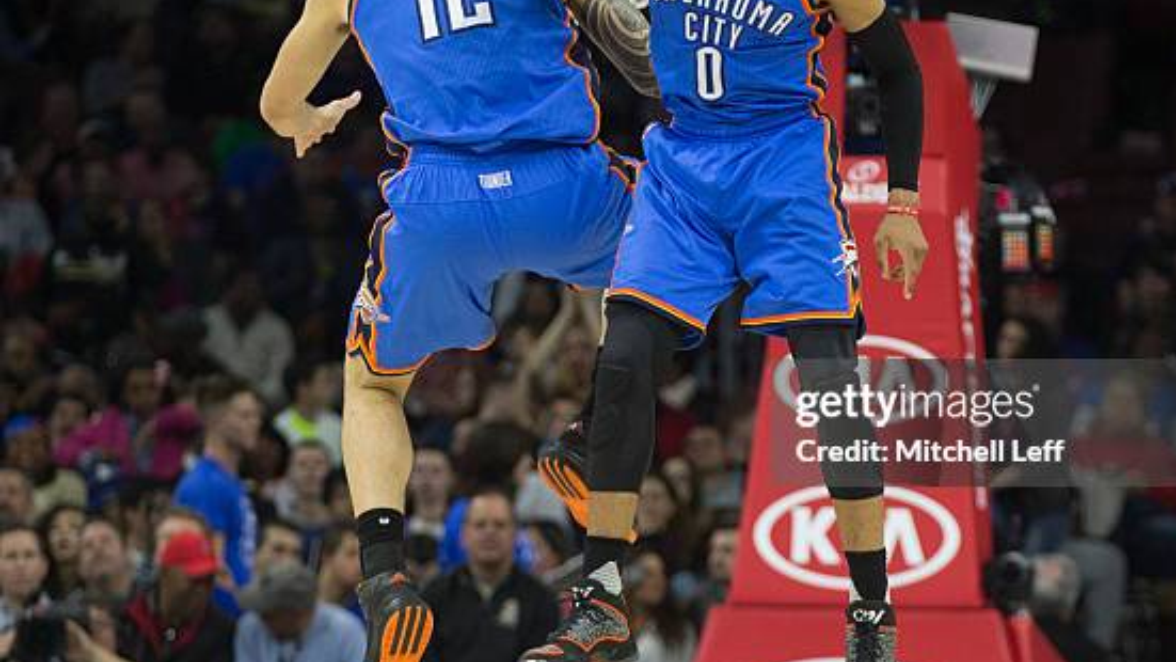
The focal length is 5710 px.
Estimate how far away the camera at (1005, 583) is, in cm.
1959.4
